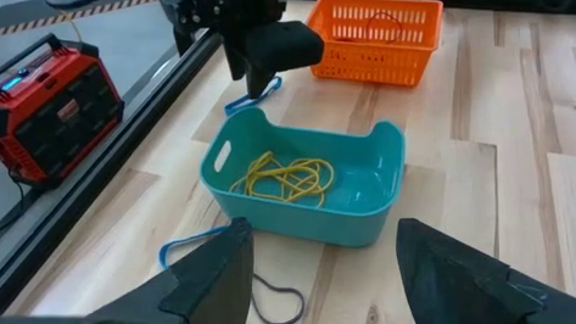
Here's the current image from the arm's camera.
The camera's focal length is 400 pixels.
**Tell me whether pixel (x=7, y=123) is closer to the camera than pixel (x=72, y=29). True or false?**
True.

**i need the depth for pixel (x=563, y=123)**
39.0 cm.

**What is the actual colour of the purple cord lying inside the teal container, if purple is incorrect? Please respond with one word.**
Yellow

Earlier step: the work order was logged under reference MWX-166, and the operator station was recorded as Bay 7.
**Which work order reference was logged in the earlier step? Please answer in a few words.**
MWX-166

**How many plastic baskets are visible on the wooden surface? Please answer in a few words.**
Two baskets

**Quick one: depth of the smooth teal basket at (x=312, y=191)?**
35.3 cm.

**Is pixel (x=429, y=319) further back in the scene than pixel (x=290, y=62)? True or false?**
False.

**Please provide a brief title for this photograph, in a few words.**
Robot Gripper Above Cord Basket

